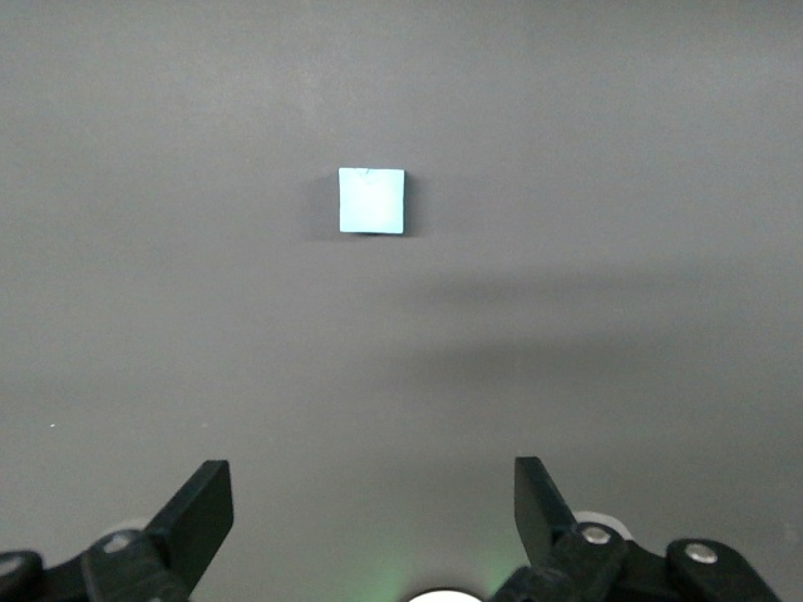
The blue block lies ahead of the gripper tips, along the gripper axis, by 316 millimetres.
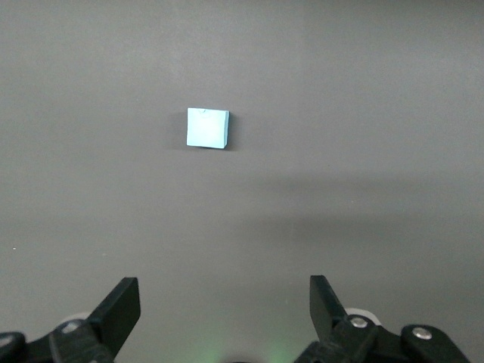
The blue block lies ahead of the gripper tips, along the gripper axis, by 326 millimetres.
